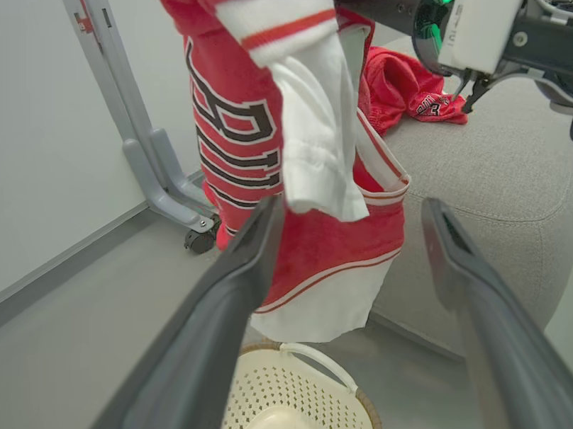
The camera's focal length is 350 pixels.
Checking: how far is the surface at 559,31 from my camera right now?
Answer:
Measured from the camera, the surface at 559,31 is 11.5 centimeters away.
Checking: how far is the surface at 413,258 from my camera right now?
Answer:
Measured from the camera, the surface at 413,258 is 41.7 centimeters away.
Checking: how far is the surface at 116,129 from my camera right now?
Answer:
Measured from the camera, the surface at 116,129 is 80.0 centimeters away.
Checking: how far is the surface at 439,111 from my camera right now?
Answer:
Measured from the camera, the surface at 439,111 is 45.8 centimeters away.
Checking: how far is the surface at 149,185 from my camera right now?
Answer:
Measured from the camera, the surface at 149,185 is 89.2 centimeters away.
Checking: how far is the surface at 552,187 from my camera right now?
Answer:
Measured from the camera, the surface at 552,187 is 36.5 centimeters away.
